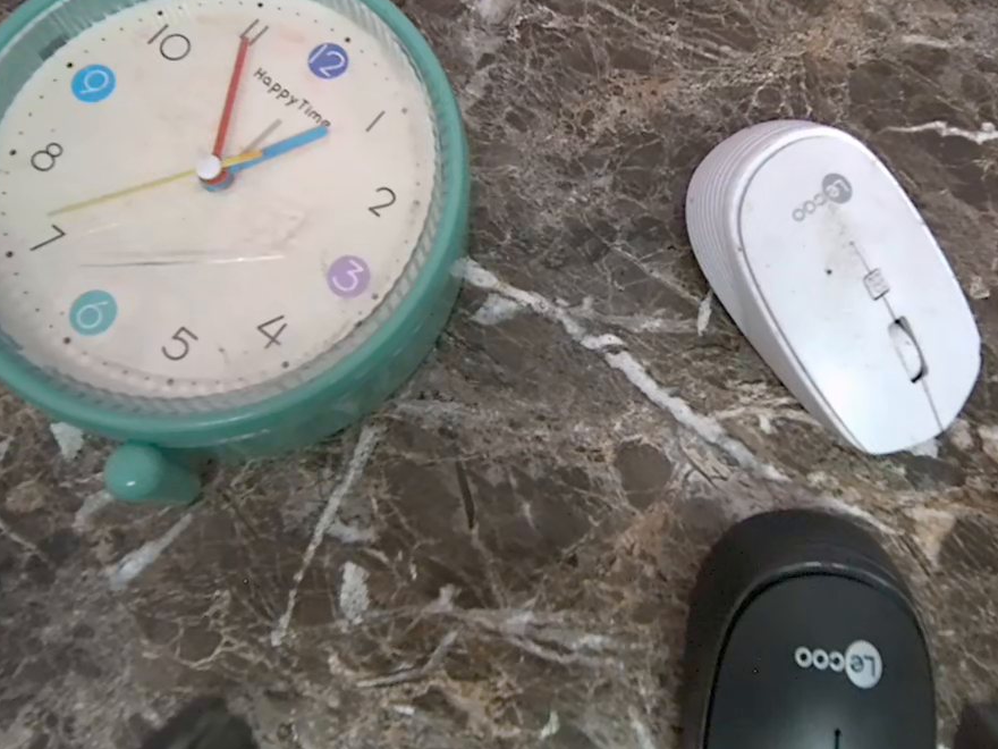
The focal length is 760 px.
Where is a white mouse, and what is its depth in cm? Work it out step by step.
Location: (825, 268)
Opposite edges: (735, 135), (941, 432)
Span in the image = sqrt((941 - 735)**2 + (432 - 135)**2) = 361 px
Actual span ~ 9.7 cm
Depth = focal length * actual span / span in the image = 760 * 9.7 / 361 = 20.4 cm
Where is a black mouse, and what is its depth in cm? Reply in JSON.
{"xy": [810, 680], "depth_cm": 17.2}
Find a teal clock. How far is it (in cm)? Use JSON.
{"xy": [189, 216], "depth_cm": 18.7}
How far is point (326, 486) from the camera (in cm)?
20.0
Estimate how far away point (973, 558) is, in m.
0.216
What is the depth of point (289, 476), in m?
0.200
